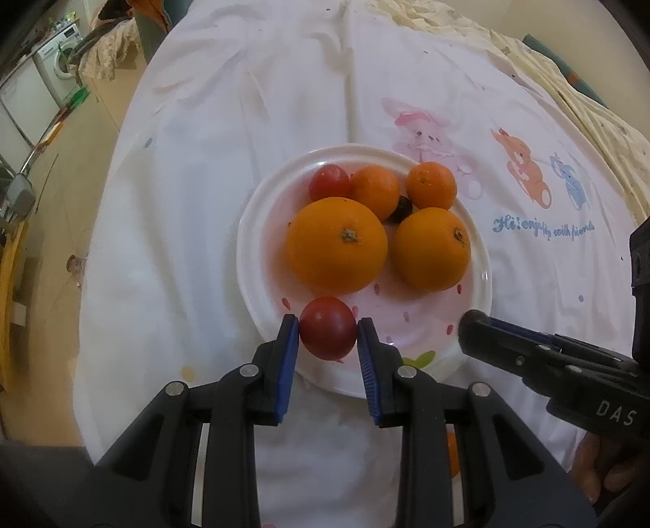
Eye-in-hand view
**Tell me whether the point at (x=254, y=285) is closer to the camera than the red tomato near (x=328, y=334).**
Nope.

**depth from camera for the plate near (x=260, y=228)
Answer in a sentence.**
From the viewpoint of this photo, the plate near (x=260, y=228) is 16.2 centimetres away.

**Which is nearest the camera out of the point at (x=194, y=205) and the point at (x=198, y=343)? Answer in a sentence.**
Between the point at (x=194, y=205) and the point at (x=198, y=343), the one that comes first in depth is the point at (x=198, y=343).

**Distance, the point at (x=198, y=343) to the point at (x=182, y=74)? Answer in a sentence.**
A straight line from the point at (x=198, y=343) to the point at (x=182, y=74) would be 30.1 centimetres long.

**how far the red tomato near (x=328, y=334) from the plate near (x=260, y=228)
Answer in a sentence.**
Going straight from the red tomato near (x=328, y=334) to the plate near (x=260, y=228) covers 8.6 centimetres.

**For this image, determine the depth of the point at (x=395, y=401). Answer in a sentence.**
From the viewpoint of this photo, the point at (x=395, y=401) is 6.8 centimetres away.

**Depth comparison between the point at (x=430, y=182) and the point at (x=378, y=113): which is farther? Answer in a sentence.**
Between the point at (x=430, y=182) and the point at (x=378, y=113), the more distant from the lens is the point at (x=378, y=113).

